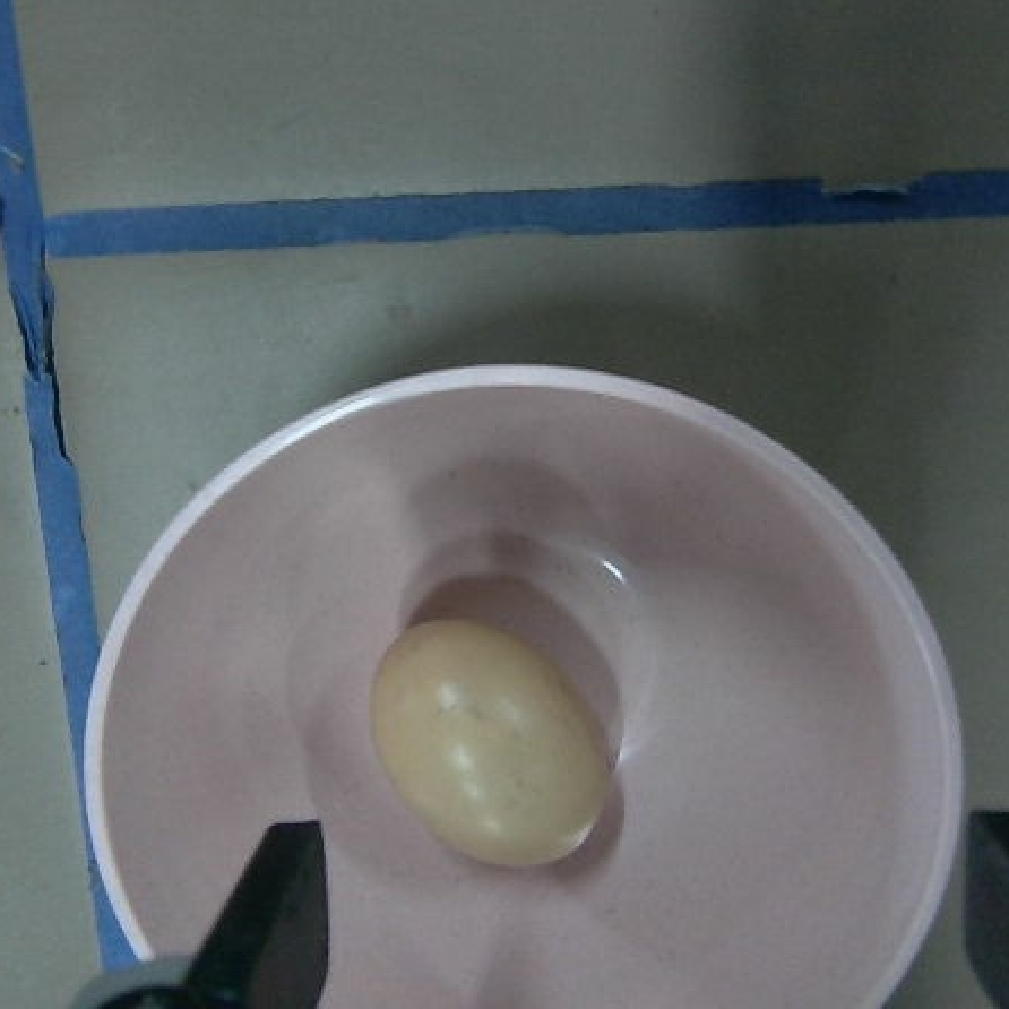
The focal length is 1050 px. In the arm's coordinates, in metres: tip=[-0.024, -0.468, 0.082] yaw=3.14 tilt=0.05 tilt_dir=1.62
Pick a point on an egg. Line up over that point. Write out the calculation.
Egg: at (487, 738)
Going straight down, the gripper lands at: (611, 661)
Gap right in the picture: about -0.027 m
Gap up in the picture: about -0.005 m
Picture right, in the arm's axes = (cos(yaw), sin(yaw)) = (cos(3.14), sin(3.14)) = (-1.000, 0.002)
Picture up, in the arm's axes = (-sin(yaw), cos(yaw)) = (-0.002, -1.000)
Move = gap right * picture right + gap up * picture up = -0.027 * (-1.000, 0.002) + (-0.005) * (-0.002, -1.000) = (0.027, 0.005) m
Target = tip + move = (-0.024, -0.468) + (0.027, 0.005) = (0.003, -0.463) m
Distance to move = sqrt(0.027^2 + 0.005^2) = 0.027 m
Lined up before the move (within 0.02 m)? 0.027 >= 0.02, so no
